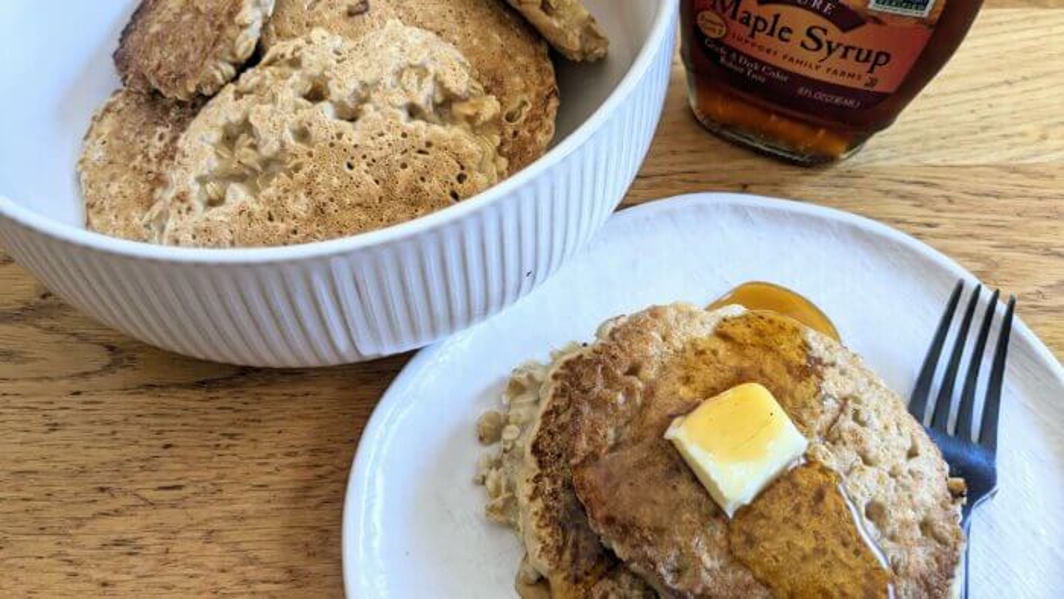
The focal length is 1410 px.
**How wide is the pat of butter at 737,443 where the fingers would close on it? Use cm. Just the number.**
3.2

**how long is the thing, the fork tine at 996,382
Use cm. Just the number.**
5.0

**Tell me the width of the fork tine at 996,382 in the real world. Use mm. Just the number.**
4

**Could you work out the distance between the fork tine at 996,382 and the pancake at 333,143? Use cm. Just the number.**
22.8

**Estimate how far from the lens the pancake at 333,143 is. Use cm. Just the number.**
42.3

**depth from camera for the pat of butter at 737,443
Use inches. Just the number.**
15.7

